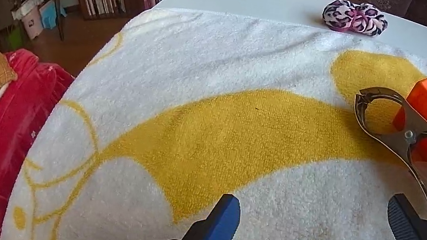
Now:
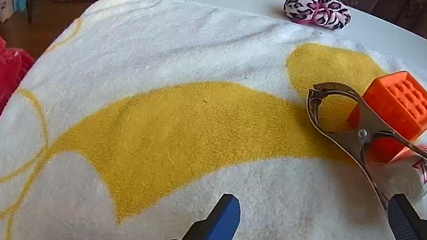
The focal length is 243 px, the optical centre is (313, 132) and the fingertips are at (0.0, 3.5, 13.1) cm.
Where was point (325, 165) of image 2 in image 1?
[374, 165]
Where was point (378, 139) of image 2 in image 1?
[423, 139]
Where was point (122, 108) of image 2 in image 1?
[175, 116]
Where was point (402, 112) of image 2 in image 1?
out of view
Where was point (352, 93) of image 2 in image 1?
[397, 97]
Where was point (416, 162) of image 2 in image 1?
out of view
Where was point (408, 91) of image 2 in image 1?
out of view
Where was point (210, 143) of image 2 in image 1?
[265, 147]
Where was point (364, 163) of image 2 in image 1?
[410, 163]
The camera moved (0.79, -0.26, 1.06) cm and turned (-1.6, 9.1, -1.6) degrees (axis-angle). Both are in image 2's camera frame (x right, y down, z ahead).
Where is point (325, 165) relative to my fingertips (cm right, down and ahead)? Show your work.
Same point in image 1: (374, 165)
Lens distortion: small
Without the rotation = (374, 165) rotated by (1.6, -9.1, 1.6) degrees = (333, 158)
Parallax in x = 333 - 325 = 8 px, too small to triangulate
Estimated depth ≈ 17.9 cm
Right of the camera = (x - centre x) × depth / focal length = (325 - 313) × 17.9 / 243 = 0.9 cm
Down from the camera = (y - centre y) × depth / focal length = (165 - 132) × 17.9 / 243 = 2.4 cm
From the fingertips = (right, down, depth) - fingertips = (0.9, 2.4, 17.9) - (0.0, 3.5, 13.1) = (0.9, -1.1, 4.8) cm
Is that point where the fingertips would close? no
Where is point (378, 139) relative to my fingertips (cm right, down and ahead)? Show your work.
Same point in image 1: (423, 139)
Lens distortion: small
Without the rotation = (423, 139) rotated by (1.6, -9.1, 1.6) degrees = (379, 134)
Parallax in y = 134 - 139 = -5 px, too small to triangulate
Estimated depth ≈ 17.7 cm
Right of the camera = (x - centre x) × depth / focal length = (378 - 313) × 17.7 / 243 = 4.7 cm
Down from the camera = (y - centre y) × depth / focal length = (139 - 132) × 17.7 / 243 = 0.5 cm
From the fingertips = (right, down, depth) - fingertips = (4.7, 0.5, 17.7) - (0.0, 3.5, 13.1) = (4.7, -3.0, 4.6) cm
Is that point where the fingertips would close? no
